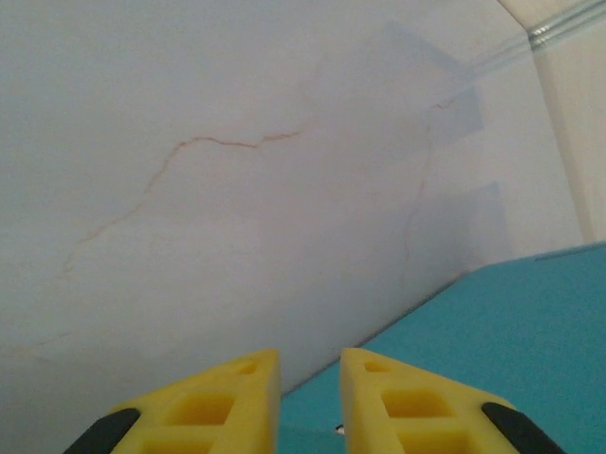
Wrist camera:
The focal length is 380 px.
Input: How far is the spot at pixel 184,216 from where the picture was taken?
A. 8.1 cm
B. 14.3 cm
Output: B
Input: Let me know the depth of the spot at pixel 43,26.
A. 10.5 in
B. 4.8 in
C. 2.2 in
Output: B
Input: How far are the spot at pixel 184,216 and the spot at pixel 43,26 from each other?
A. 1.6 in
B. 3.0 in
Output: B
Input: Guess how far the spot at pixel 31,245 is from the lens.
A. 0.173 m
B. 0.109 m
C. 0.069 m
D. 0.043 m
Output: B
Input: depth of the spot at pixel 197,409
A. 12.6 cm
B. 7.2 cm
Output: B
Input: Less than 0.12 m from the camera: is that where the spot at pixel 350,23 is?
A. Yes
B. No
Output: B
